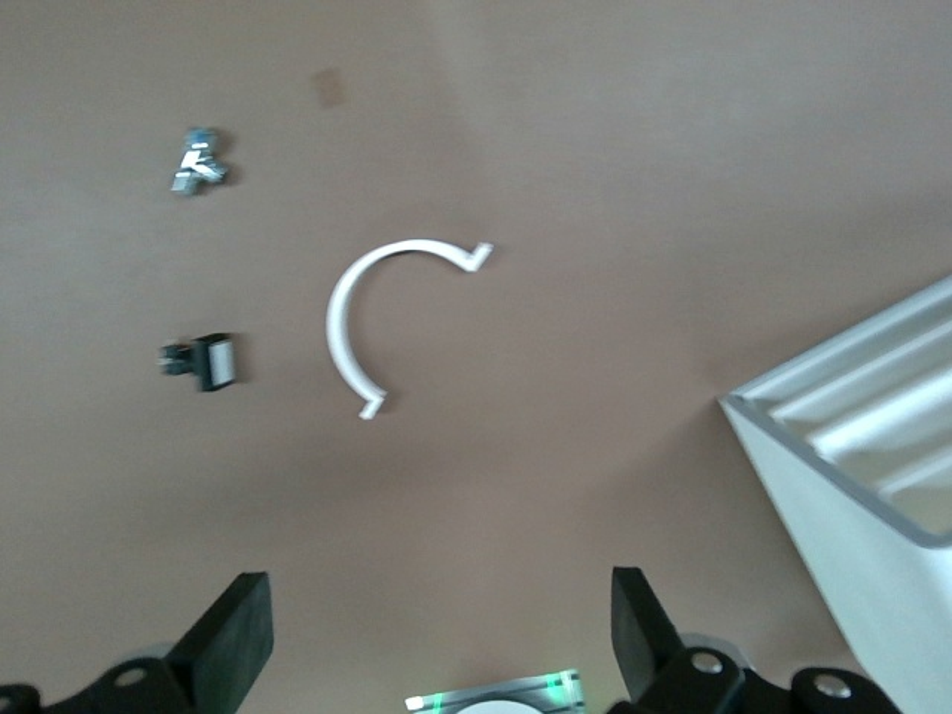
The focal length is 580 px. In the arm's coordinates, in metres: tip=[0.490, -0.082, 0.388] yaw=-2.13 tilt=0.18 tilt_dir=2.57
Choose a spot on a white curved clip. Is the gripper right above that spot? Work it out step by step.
White curved clip: at (467, 261)
Going straight down, the gripper lands at: (470, 320)
Error right in the image ≈ -0.001 m
Error up in the image ≈ 0.057 m
Image right, in the arm's axes = (cos(yaw), sin(yaw)) = (cos(-2.13), sin(-2.13)) = (-0.531, -0.848)
Image up, in the arm's axes = (-sin(yaw), cos(yaw)) = (0.848, -0.531)
Move = error right × image right + error up × image up = -0.001 × (-0.531, -0.848) + 0.057 × (0.848, -0.531) = (0.049, -0.029) m
New position = tip + move = (0.490, -0.082) + (0.049, -0.029) = (0.539, -0.111) m
Length of the move = √(0.049² + (-0.029)²) = 0.057 m
Lined up (within 0.02 m)? 0.057 ≥ 0.02, so no
